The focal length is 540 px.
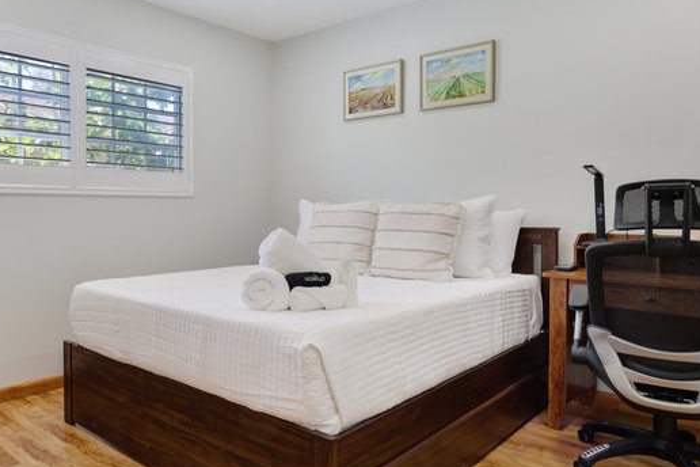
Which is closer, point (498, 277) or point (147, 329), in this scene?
point (147, 329)

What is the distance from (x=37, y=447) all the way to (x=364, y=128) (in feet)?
10.2

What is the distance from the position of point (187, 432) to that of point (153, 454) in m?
0.29

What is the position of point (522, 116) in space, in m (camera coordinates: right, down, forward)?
(1.01, -0.74, 3.74)

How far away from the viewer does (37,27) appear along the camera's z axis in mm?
2966

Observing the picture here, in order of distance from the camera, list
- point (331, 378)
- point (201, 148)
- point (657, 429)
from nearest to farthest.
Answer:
point (331, 378) < point (657, 429) < point (201, 148)

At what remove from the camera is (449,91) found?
3.94 metres

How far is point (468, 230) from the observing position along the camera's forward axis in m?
3.47

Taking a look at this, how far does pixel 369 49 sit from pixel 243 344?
119 inches

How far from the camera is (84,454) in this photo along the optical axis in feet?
7.59

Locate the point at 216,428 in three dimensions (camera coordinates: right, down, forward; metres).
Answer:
(-0.51, 0.72, 1.97)

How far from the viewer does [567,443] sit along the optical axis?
9.74ft

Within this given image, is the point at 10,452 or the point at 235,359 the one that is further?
the point at 10,452

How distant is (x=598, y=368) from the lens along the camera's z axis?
101 inches

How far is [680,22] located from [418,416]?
256 centimetres

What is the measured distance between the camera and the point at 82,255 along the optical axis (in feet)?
10.7

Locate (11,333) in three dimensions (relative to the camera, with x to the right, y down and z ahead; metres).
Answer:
(-2.01, 0.60, 2.88)

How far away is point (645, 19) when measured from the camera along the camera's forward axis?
340 centimetres

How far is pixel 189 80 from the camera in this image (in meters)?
4.00

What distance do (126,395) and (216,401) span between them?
0.60 m

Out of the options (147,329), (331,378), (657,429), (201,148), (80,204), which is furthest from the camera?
(201,148)

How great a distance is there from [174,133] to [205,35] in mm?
871

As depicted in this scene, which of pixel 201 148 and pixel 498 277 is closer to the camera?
pixel 498 277
